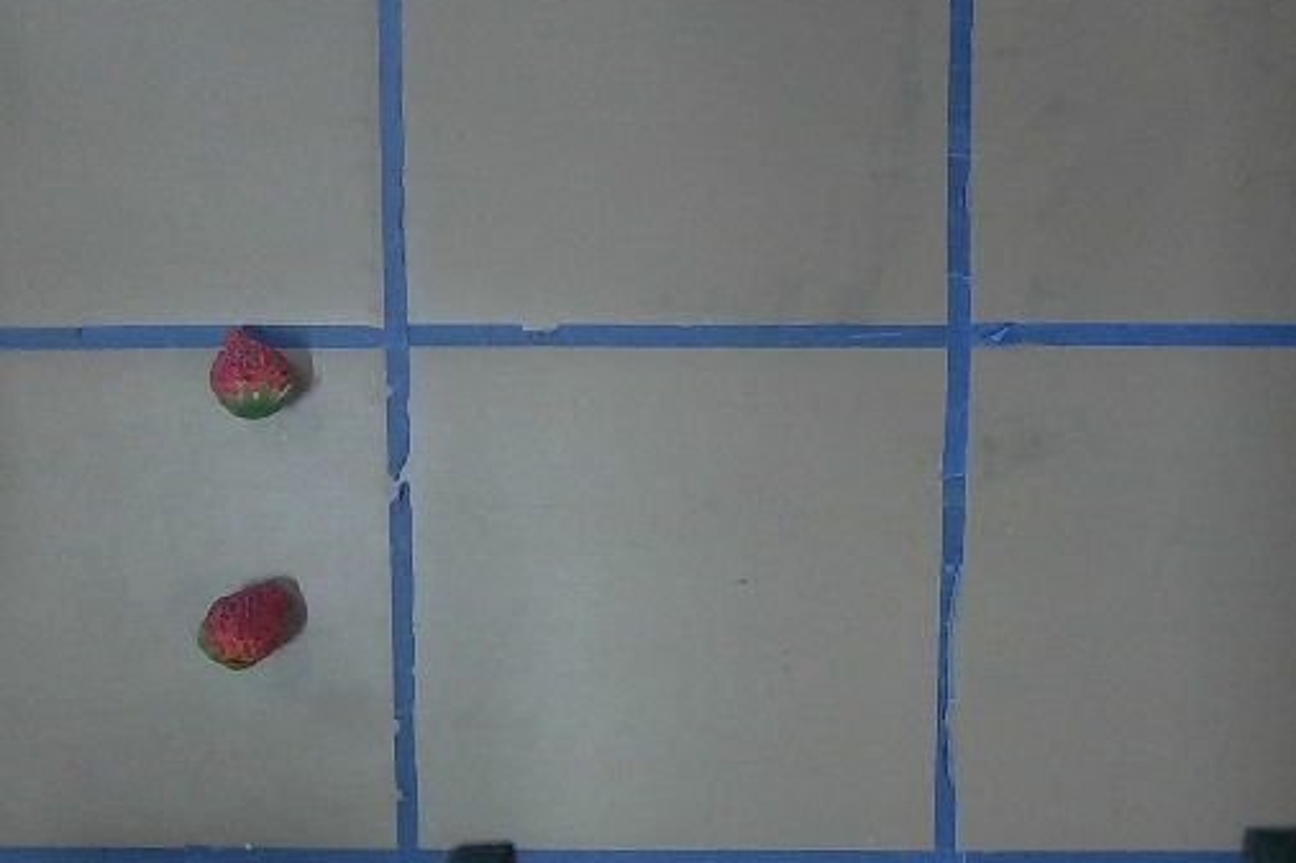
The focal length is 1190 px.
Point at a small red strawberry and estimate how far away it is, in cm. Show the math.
Position in the image: (252, 380)
Edges: (221, 349), (277, 405)
Size in the image = sqrt((277 - 221)^2 + (405 - 349)^2) = 79 px
Real size: about 3.2 cm
Distance from the camera = focal length * real size / size in the image = 1190 * 3.2 / 79 = 48.2 cm
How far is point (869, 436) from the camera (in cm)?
52.1
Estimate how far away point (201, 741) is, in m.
0.54
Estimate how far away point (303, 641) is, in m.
0.53
